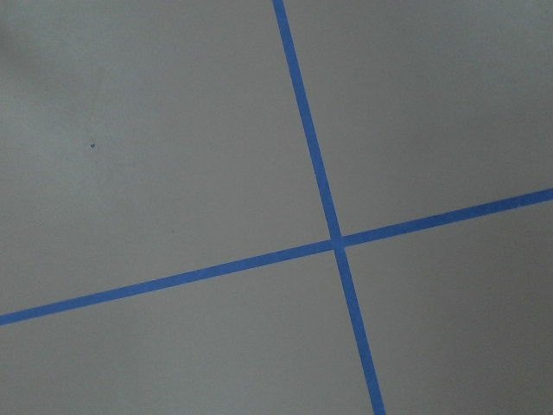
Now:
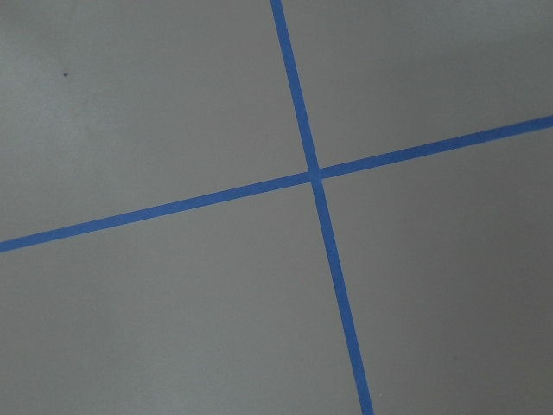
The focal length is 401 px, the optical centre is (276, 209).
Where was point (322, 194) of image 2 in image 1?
[345, 262]
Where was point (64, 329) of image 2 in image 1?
[90, 397]
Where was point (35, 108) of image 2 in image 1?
[64, 178]
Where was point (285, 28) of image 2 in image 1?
[305, 98]
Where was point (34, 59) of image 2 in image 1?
[63, 130]
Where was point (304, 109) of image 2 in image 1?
[325, 177]
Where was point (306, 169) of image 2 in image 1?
[328, 237]
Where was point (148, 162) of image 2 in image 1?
[172, 231]
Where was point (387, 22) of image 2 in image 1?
[405, 91]
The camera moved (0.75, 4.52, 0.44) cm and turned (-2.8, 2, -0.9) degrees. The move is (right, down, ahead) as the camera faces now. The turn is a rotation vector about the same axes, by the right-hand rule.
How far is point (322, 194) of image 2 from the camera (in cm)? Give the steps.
In image 1: (345, 262)
Lens distortion: small
With the camera's turn undone = (345, 262) rotated by (2.8, -2, 0.9) degrees = (330, 243)
Shift in y = 243 - 194 = 49 px
Pixels from centre = 243 - 209 = 34 px
Depth = (focal length · move down - pixels from centre · move ahead) / shift = (401 · 4.52 - 34 · 0.44) / 49 = (1812.52 - 14.96) / 49 = 1797.56 / 49 = 36.7 cm
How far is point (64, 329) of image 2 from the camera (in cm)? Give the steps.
In image 1: (90, 397)
Lens distortion: small
With the camera's turn undone = (90, 397) rotated by (2.8, -2, 0.9) degrees = (74, 374)
Shift in y = 374 - 329 = 45 px
Pixels from centre = 374 - 209 = 165 px
Depth = (focal length · move down - pixels from centre · move ahead) / shift = (401 · 4.52 - 165 · 0.44) / 45 = (1812.52 - 72.6) / 45 = 1739.92 / 45 = 38.7 cm
